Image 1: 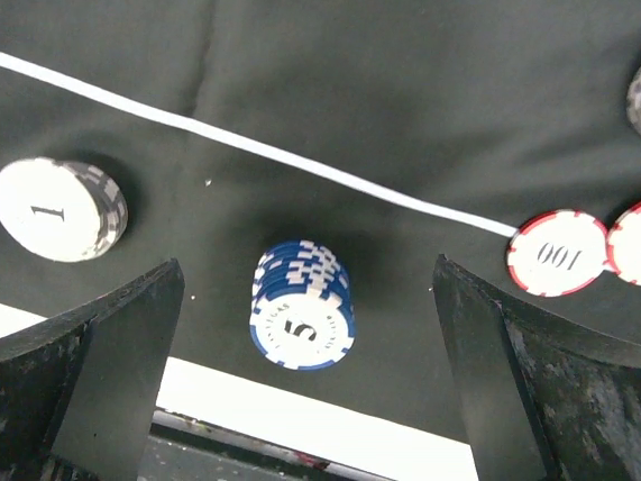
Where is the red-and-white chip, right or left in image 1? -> right
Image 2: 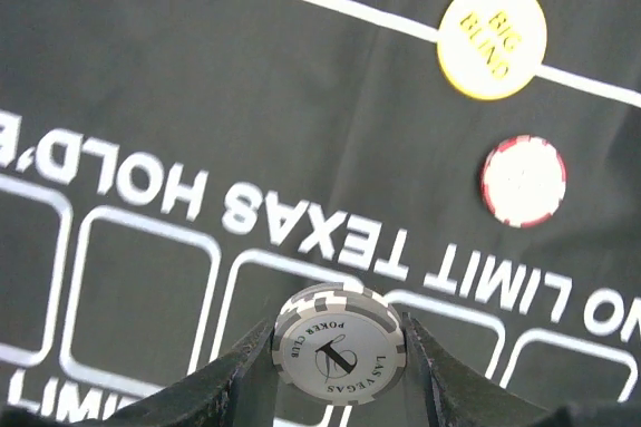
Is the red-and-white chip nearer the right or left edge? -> right
